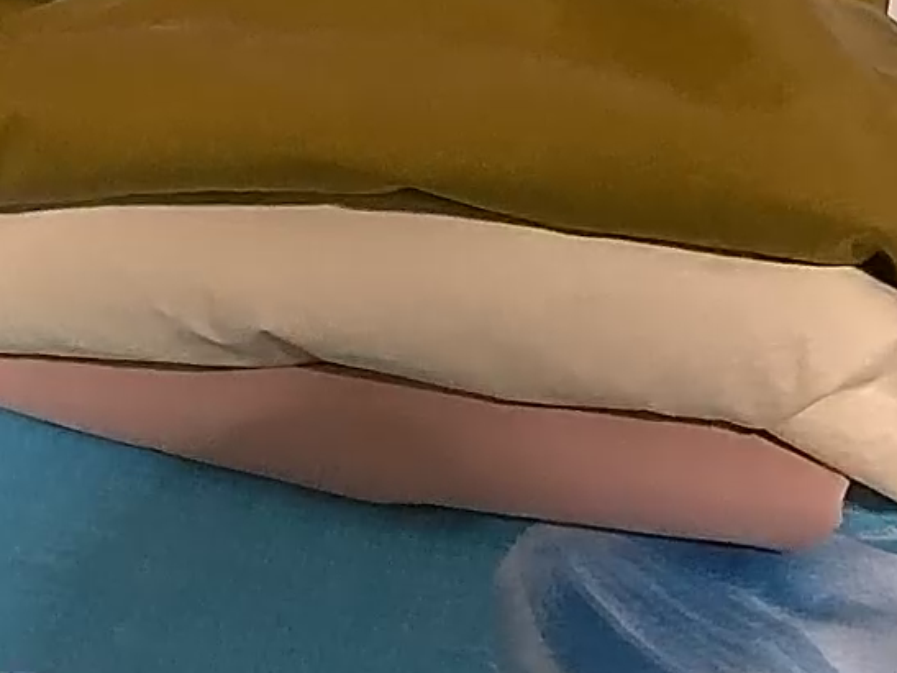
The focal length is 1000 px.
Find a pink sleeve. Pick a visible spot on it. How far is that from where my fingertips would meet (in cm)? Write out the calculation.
Where the fingertips would meet: at (468, 648), depth ≈ 13.1 cm
Pink sleeve: at (343, 432), depth ≈ 23.0 cm
Forward = object depth - fingertip depth = 23.0 - 13.1 = 9.9 cm
Right of the fingertips ≈ -2.9 cm
Down from the fingertips ≈ -2.4 cm
Distance = √(forward² + right² + down²) = √(9.9² + (-2.9)² + (-2.4)²) = 10.6 cm
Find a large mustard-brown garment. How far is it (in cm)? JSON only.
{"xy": [661, 77], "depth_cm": 21.5}
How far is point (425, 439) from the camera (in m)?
0.228
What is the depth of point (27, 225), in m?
0.235
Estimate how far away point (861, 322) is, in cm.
21.4
